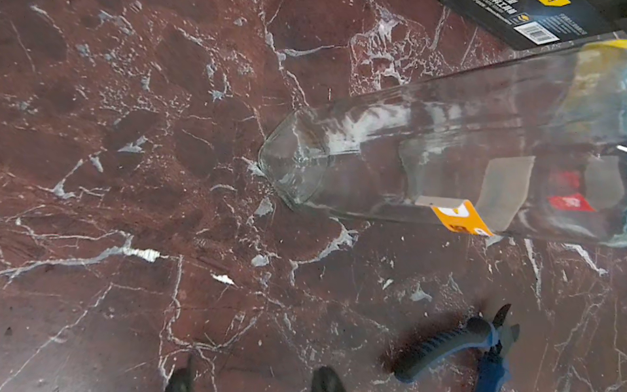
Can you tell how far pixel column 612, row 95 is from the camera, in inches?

I'd estimate 5.9 in.

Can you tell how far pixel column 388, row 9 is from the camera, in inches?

I'd estimate 14.2 in.

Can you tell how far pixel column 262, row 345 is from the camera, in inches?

I'd estimate 11.5 in.

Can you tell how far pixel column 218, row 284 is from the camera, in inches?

I'd estimate 10.7 in.

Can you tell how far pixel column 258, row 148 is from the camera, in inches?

I'd estimate 11.3 in.

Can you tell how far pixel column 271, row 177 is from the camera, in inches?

I'd estimate 11.4 in.

